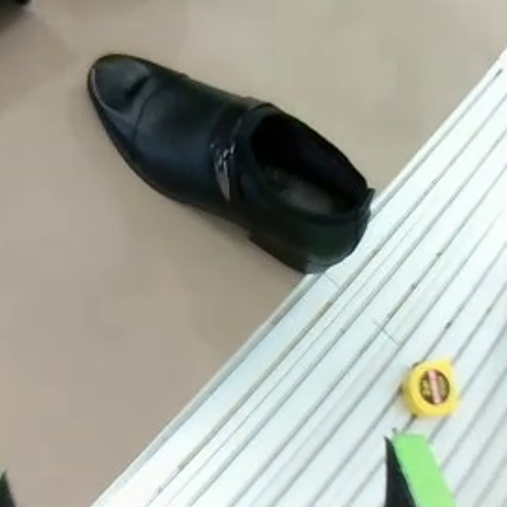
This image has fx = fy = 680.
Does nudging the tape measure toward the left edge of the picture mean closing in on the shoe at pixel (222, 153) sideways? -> yes
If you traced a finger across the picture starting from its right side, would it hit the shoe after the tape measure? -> yes
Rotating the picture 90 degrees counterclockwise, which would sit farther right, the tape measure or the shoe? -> the tape measure
